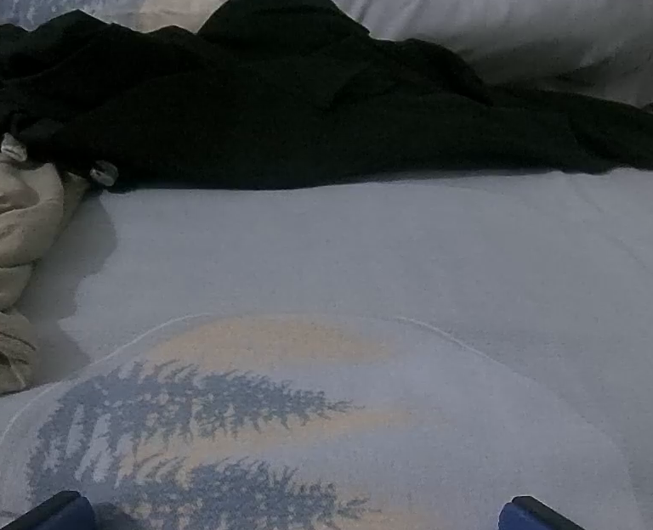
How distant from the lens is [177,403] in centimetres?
16.9

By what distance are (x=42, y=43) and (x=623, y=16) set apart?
61.7 cm

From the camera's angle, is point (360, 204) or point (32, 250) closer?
point (32, 250)

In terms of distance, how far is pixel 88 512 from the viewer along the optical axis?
12.1 cm

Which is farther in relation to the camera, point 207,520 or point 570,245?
point 570,245

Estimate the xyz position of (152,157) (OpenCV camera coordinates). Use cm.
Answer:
(-8.8, -5.7, 31.3)

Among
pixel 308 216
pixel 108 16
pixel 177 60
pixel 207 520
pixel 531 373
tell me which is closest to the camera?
pixel 207 520

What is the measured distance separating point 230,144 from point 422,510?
239mm

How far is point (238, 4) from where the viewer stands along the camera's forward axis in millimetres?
481

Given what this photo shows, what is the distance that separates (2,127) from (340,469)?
270 mm

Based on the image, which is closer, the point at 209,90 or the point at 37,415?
the point at 37,415

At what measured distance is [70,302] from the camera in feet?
0.71

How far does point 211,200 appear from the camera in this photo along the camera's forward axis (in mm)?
315

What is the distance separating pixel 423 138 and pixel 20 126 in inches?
9.11

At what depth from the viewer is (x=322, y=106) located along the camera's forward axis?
37.8cm

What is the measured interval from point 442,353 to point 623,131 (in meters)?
0.50

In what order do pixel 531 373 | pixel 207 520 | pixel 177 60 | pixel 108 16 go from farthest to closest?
pixel 108 16
pixel 177 60
pixel 531 373
pixel 207 520

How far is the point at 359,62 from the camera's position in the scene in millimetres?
452

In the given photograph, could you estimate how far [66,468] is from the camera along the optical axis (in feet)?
0.47

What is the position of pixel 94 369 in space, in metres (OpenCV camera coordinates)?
(-0.070, 0.030, 0.181)

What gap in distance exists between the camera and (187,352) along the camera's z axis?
0.623 feet

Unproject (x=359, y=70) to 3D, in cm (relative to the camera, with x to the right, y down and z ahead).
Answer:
(2.3, -13.7, 42.9)

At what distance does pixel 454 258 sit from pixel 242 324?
0.11 metres
